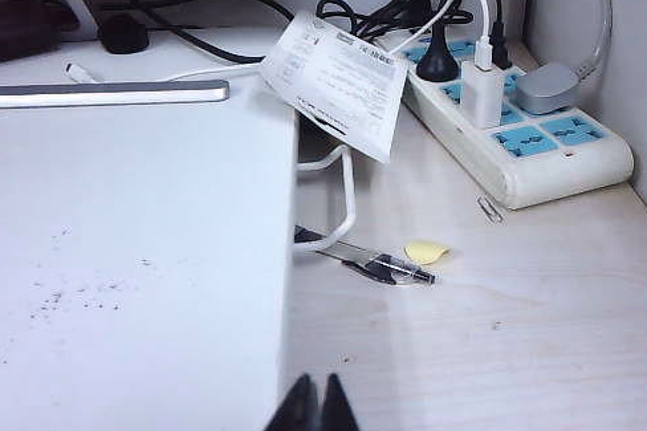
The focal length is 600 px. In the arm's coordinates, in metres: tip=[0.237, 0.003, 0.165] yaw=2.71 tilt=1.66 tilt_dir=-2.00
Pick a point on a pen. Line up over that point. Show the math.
Pen: at (375, 263)
Where the gripper would land: below the image
Gap right in the image ≈ -0.001 m
Gap up in the image ≈ 0.221 m
Image right, in the arm's axes = (cos(yaw), sin(yaw)) = (cos(2.71), sin(2.71)) = (-0.908, 0.418)
Image up, in the arm's axes = (-sin(yaw), cos(yaw)) = (-0.418, -0.908)
Move = gap right · image right + gap up · image up = -0.001 · (-0.908, 0.418) + 0.221 · (-0.418, -0.908) = (-0.091, -0.201) m
Goal = tip + move = (0.237, 0.003) + (-0.091, -0.201) = (0.146, -0.198) m
Length of the move = √((-0.091)² + (-0.201)²) = 0.221 m
Lined up to begin with (within 0.02 m)? 0.221 ≥ 0.02, so no
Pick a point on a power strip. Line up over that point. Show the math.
Power strip: at (515, 126)
Where the gripper would land: below the image
Gap right in the image ≈ 0.098 m
Gap up in the image ≈ 0.332 m
Image right, in the arm's axes = (cos(yaw), sin(yaw)) = (cos(2.71), sin(2.71)) = (-0.908, 0.418)
Image up, in the arm's axes = (-sin(yaw), cos(yaw)) = (-0.418, -0.908)
Move = gap right · image right + gap up · image up = 0.098 · (-0.908, 0.418) + 0.332 · (-0.418, -0.908) = (-0.228, -0.260) m
Goal = tip + move = (0.237, 0.003) + (-0.228, -0.260) = (0.009, -0.257) m
Length of the move = √((-0.228)² + (-0.260)²) = 0.346 m
Lined up to begin with (within 0.02 m)? 0.346 ≥ 0.02, so no
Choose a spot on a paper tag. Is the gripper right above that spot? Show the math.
Paper tag: at (338, 86)
Where the gripper would land: below the image
Gap right in the image ≈ -0.029 m
Gap up in the image ≈ 0.338 m
Image right, in the arm's axes = (cos(yaw), sin(yaw)) = (cos(2.71), sin(2.71)) = (-0.908, 0.418)
Image up, in the arm's axes = (-sin(yaw), cos(yaw)) = (-0.418, -0.908)
Move = gap right · image right + gap up · image up = -0.029 · (-0.908, 0.418) + 0.338 · (-0.418, -0.908) = (-0.115, -0.319) m
Goal = tip + move = (0.237, 0.003) + (-0.115, -0.319) = (0.122, -0.316) m
Length of the move = √((-0.115)² + (-0.319)²) = 0.339 m
Lined up (within 0.02 m)? 0.339 ≥ 0.02, so no
